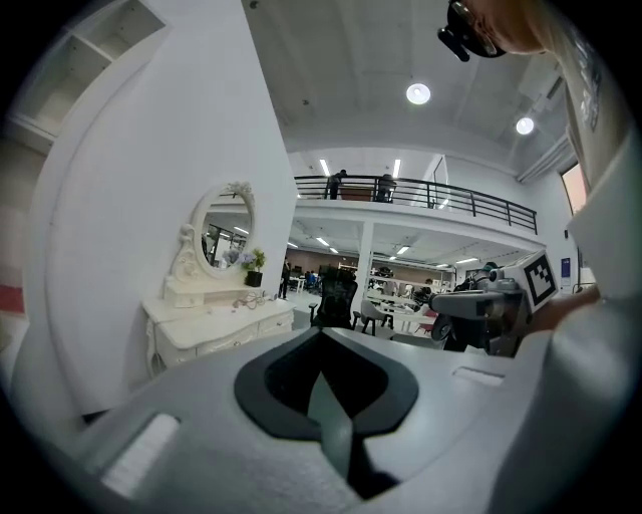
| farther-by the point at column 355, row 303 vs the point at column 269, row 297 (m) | 2.05 |
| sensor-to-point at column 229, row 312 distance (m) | 0.73 |
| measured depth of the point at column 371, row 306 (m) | 2.15 |
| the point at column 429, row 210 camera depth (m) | 3.24 |
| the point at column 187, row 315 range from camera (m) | 0.54 |
